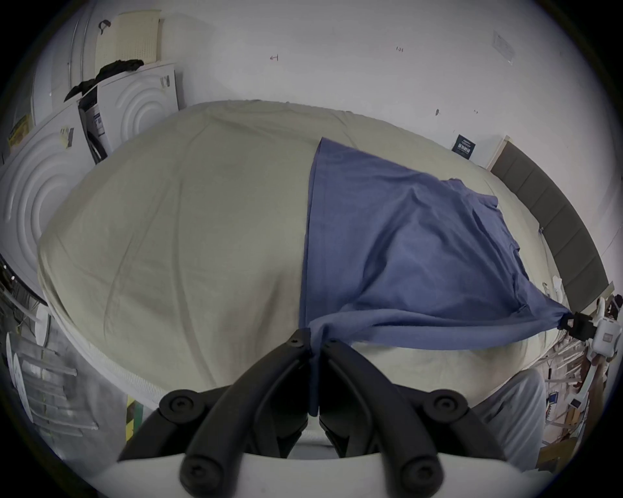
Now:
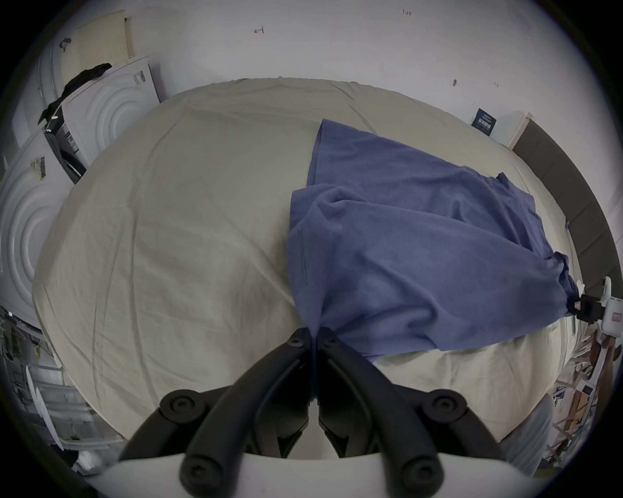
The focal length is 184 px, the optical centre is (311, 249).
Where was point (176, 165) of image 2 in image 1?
[211, 156]
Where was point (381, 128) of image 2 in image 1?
[365, 148]
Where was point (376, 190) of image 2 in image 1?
[356, 183]
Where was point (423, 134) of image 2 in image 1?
[399, 154]
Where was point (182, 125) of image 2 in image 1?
[209, 130]
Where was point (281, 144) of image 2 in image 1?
[292, 152]
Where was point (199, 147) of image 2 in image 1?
[229, 147]
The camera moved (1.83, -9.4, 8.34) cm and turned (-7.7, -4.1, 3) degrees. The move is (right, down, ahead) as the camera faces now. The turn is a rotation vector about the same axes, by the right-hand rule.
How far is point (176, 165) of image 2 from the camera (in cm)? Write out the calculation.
Match in image 1: (211, 156)
Lens distortion: too large to triangulate
Depth ≈ 22.9 cm
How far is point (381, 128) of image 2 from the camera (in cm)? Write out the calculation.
Match in image 1: (365, 148)
Lens distortion: too large to triangulate
Depth ≈ 30.7 cm
